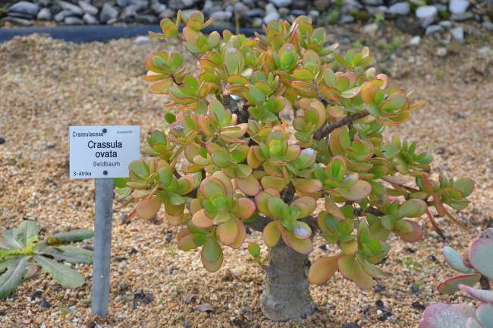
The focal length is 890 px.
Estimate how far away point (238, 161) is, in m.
1.144
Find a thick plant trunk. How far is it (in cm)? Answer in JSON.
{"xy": [286, 285], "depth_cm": 132.8}
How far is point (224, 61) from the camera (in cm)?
122.3
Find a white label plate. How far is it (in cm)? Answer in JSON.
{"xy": [102, 150], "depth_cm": 128.4}
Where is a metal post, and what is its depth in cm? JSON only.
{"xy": [102, 244], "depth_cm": 132.7}
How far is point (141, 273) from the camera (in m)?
1.473
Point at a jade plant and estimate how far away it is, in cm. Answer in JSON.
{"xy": [283, 155], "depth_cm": 111.8}
